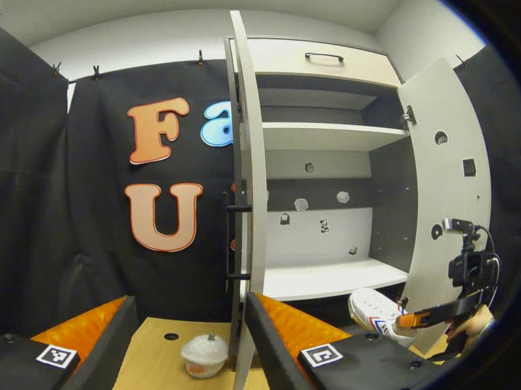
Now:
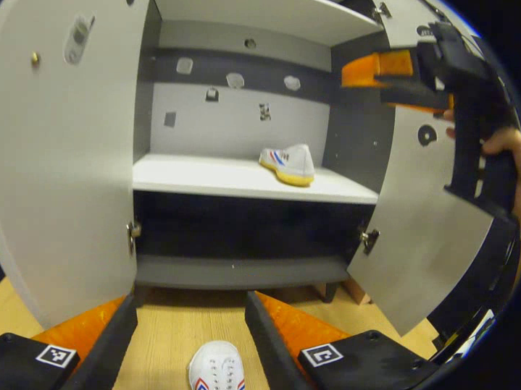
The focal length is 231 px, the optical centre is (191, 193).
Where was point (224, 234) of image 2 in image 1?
hidden
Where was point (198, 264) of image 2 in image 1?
hidden
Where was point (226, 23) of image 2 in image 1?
[289, 153]
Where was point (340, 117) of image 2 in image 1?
[380, 216]
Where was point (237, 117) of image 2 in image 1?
[304, 234]
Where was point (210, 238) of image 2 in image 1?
hidden
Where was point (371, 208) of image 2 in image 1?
[402, 285]
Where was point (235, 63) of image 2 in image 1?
[300, 188]
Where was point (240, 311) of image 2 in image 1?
hidden
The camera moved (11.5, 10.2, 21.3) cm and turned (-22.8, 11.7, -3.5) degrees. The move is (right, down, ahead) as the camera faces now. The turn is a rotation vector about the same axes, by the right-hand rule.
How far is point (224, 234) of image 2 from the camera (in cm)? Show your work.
In image 1: hidden, so can't triangulate
Estimated depth ≈ 57.2 cm
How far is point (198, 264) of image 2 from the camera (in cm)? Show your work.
In image 1: hidden, so can't triangulate
Estimated depth ≈ 44.4 cm
